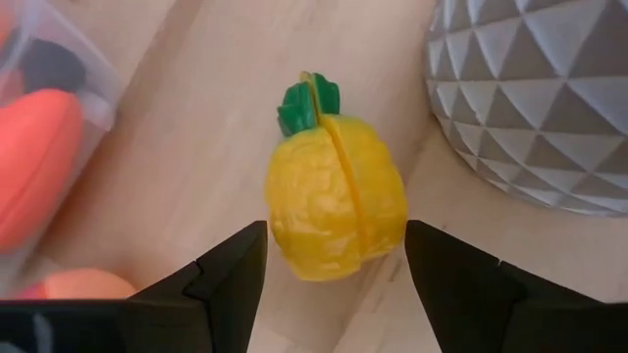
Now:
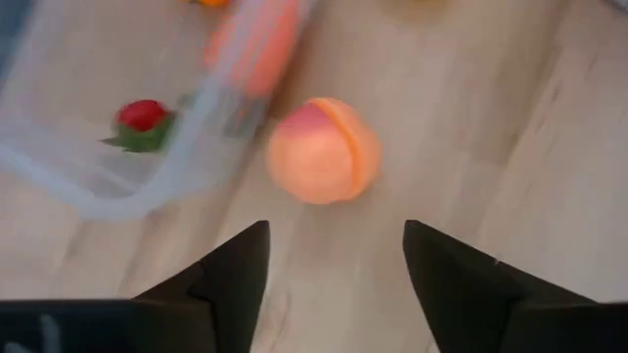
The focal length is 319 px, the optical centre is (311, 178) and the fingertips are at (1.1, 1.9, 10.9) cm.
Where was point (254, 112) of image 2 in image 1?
[14, 258]
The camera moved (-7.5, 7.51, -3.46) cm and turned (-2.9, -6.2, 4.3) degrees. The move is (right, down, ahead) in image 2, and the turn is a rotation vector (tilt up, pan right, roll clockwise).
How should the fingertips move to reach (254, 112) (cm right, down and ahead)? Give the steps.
Match in image 1: (14, 258)
Lens distortion: small
Corrected for the turn = (14, 258) rotated by (2.9, 6.2, -4.3) degrees = (81, 254)
Shift in x = 81 − 254 = -173 px
Pixels from centre = 81 − 311 = -230 px
Depth = (focal length × move right − pixels from centre × move ahead) / shift = (319 × (-7.5) − (-230) × (-3.46)) / (-173) = (-2392.5 − 795.8) / (-173) = -3188.3 / (-173) = 18.4 cm
Right of the camera = (x − centre x) × depth / focal length = (254 − 311) × 18.4 / 319 = -3.3 cm
Down from the camera = (y − centre y) × depth / focal length = (112 − 178) × 18.4 / 319 = -3.8 cm
Offset = (right, down, depth) − fingertips = (-3.3, -3.8, 18.4) − (1.1, 1.9, 10.9) = (-4.4, -5.7, 7.5) cm
Between the fingers? no
